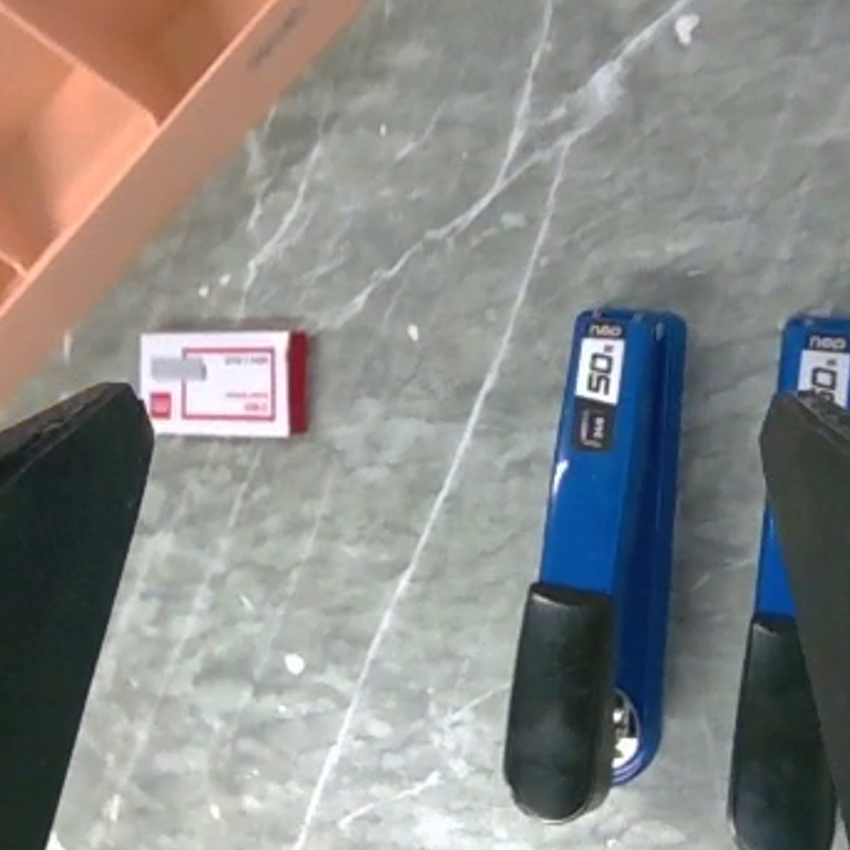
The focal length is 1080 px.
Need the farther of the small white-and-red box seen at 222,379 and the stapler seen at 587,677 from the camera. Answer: The small white-and-red box
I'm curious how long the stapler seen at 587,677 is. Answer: 142 mm
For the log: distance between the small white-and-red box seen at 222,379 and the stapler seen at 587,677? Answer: 182 mm
